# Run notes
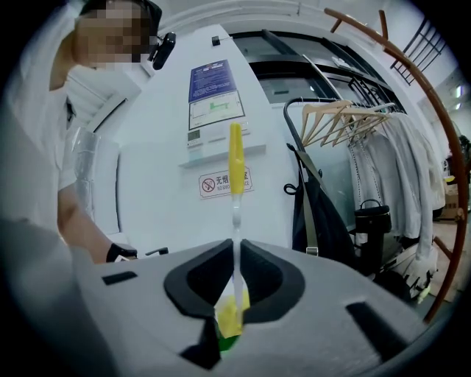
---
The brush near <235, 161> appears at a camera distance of 11.9 centimetres.
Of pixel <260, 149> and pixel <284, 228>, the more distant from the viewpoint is pixel <260, 149>.
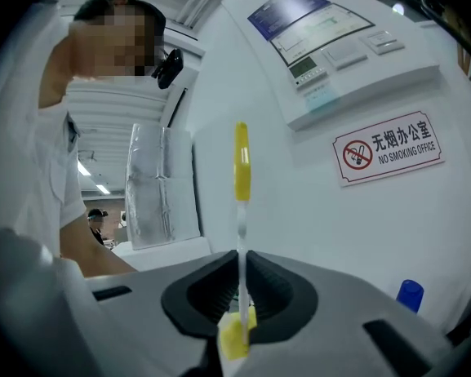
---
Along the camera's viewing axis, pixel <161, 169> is 61.5 centimetres out.
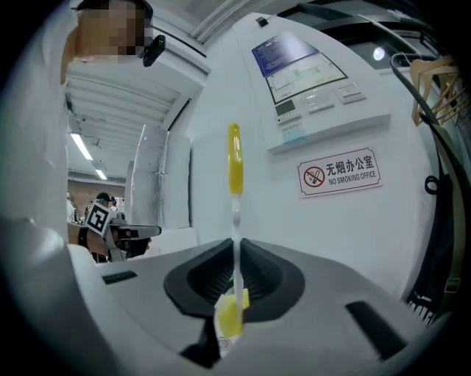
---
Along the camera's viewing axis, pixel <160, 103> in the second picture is 137.7 centimetres out.
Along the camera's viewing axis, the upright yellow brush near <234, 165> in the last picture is 11.9 centimetres out.
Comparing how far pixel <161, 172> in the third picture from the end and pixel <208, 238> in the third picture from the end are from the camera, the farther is pixel <161, 172> in the third picture from the end.
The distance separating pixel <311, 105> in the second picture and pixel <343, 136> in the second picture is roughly 10.4 centimetres.
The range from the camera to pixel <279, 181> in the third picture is 38.4 centimetres.
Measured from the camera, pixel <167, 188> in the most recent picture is 63.1 centimetres away.
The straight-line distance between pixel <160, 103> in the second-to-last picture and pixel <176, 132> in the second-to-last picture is 125.9 centimetres.
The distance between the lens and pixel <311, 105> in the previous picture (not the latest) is 22.4 centimetres.
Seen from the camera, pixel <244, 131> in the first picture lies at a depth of 47.6 centimetres.
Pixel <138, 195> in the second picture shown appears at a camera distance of 51.9 centimetres.
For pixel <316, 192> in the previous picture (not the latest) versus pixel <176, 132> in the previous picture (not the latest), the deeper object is pixel <176, 132> in the previous picture (not the latest).
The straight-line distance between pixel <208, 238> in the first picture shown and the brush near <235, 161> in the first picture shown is 46.8 centimetres.
